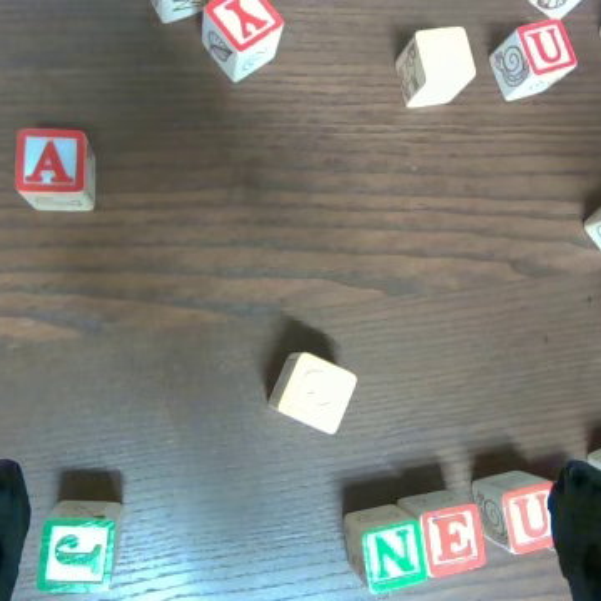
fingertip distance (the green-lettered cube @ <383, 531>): 7.0 in
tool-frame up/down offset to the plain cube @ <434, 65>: up by 2.3 in
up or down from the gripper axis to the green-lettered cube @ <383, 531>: down
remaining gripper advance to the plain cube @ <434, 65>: 9.6 in
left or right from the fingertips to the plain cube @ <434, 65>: right
